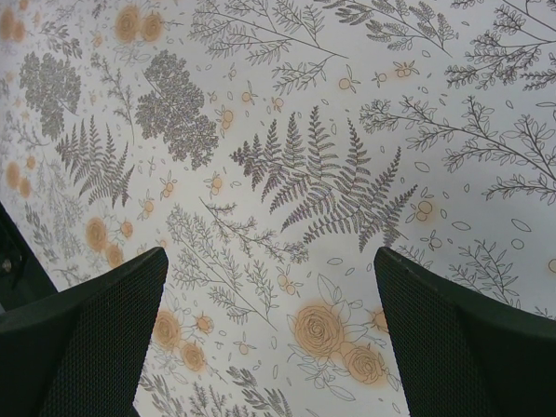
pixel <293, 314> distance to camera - 29.5 centimetres
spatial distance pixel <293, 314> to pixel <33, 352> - 24.3 centimetres
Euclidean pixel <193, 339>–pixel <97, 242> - 17.3 centimetres
